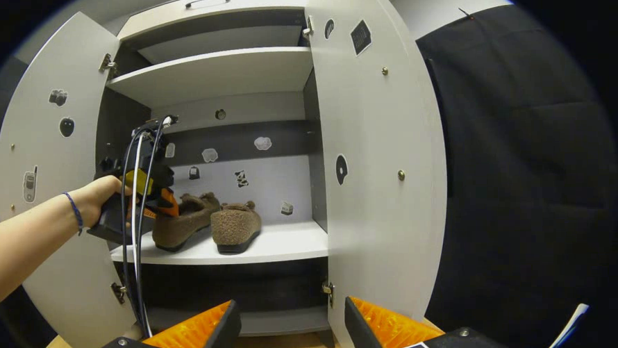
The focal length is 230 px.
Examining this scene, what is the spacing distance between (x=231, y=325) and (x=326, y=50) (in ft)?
1.367

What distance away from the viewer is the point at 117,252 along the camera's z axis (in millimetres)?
351

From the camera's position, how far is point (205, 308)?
45.2 centimetres

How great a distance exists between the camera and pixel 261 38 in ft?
1.856

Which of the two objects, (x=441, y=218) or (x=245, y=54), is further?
(x=245, y=54)

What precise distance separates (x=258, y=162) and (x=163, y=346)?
0.636 metres

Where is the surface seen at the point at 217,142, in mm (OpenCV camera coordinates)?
(-282, -119, 651)

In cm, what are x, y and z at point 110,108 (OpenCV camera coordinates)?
(-50.3, -21.8, 37.8)

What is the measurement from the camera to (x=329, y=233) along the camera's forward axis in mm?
396

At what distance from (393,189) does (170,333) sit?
207mm

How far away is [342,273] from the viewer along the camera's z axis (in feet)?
1.070

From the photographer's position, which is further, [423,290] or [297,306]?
[297,306]

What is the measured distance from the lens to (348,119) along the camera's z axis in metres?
0.277

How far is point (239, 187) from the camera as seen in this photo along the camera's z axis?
26.12 inches

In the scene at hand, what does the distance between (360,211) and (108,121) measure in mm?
620

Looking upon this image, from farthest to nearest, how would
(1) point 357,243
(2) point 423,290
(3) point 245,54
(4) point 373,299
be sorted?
(3) point 245,54
(1) point 357,243
(4) point 373,299
(2) point 423,290

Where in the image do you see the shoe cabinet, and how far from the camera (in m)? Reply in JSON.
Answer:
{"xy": [221, 74], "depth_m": 0.500}

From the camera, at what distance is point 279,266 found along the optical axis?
67.2cm
